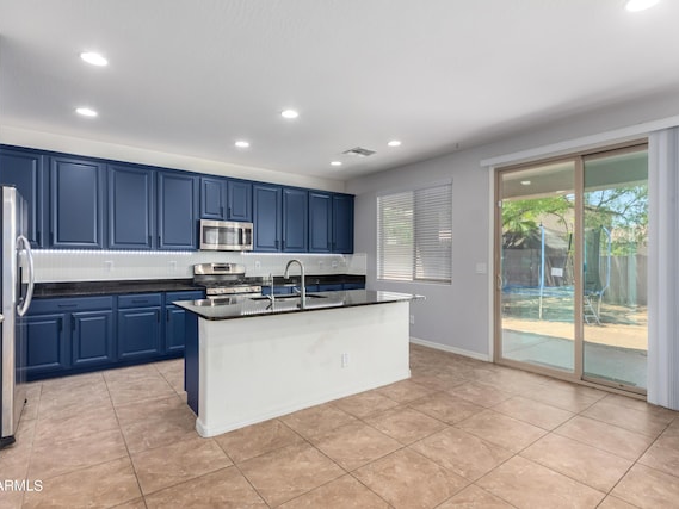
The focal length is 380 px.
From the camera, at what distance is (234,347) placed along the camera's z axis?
282 centimetres

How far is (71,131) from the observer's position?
4.16 meters

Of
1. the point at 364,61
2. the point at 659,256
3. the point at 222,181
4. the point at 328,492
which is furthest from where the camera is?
the point at 222,181

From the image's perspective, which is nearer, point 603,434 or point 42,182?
point 603,434

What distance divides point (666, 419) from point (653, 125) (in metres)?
2.42

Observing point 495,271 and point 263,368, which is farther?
point 495,271

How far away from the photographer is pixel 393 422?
2913mm

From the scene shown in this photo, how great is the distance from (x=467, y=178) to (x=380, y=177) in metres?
1.72

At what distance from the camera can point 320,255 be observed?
6734 mm

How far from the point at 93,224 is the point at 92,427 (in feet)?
7.87

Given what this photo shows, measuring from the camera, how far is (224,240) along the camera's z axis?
5236mm

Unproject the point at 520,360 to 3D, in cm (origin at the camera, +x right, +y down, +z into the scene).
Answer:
(209, 122, 437)

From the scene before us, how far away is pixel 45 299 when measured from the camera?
3794 mm

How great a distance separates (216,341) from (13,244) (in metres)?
1.41

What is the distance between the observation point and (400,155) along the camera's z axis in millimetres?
5197

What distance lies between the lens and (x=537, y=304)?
13.9ft

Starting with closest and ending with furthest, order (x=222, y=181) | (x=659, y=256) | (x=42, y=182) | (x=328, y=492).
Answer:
(x=328, y=492) < (x=659, y=256) < (x=42, y=182) < (x=222, y=181)

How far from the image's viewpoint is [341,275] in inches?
269

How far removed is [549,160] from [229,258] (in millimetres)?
4311

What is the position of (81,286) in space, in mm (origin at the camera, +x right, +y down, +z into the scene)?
(-2998, 374, 4401)

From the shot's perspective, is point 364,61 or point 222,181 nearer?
point 364,61

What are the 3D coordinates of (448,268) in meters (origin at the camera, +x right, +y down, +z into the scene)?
(1.47, 0.19, 5.15)

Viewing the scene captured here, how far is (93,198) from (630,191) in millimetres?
5558
